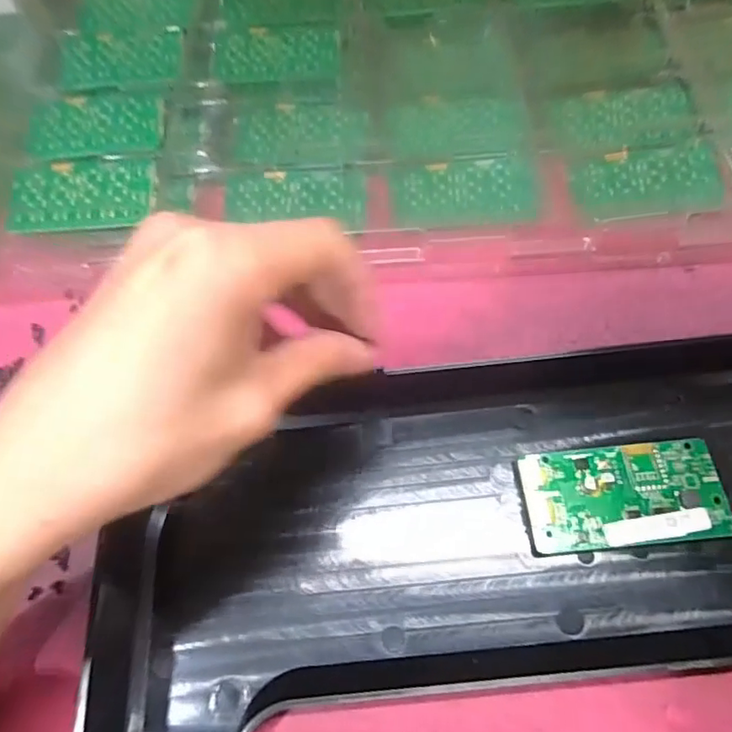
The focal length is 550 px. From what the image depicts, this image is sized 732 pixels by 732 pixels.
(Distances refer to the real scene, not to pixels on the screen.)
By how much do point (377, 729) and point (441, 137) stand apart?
34.9 centimetres

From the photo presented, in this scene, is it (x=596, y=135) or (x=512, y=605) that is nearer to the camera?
(x=512, y=605)

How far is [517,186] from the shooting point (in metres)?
0.358

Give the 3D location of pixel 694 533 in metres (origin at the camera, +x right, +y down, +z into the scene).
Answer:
(0.156, 0.079, 0.264)

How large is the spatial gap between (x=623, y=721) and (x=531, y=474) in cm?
10.9

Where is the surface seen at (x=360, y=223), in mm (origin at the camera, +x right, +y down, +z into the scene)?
(-3, -91, 354)

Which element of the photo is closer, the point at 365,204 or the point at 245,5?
the point at 365,204

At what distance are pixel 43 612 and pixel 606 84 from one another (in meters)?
0.478

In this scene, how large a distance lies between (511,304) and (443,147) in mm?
126

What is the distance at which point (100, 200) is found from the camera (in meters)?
0.350

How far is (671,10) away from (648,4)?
1.8 cm

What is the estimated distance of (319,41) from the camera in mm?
413

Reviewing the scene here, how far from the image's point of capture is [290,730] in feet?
0.798

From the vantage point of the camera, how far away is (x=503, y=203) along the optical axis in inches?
14.00

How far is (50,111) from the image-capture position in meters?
0.382

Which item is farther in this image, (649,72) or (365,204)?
(649,72)

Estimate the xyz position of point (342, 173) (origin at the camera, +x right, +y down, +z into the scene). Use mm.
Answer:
(-15, -128, 368)

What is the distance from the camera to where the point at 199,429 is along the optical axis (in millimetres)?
155

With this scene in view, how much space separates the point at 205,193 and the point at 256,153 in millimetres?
48

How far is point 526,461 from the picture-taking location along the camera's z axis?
27.8 cm

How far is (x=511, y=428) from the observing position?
298 mm

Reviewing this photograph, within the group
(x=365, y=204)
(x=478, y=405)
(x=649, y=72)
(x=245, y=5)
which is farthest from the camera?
(x=245, y=5)

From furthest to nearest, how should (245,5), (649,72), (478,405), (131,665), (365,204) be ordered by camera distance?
1. (245,5)
2. (649,72)
3. (365,204)
4. (478,405)
5. (131,665)
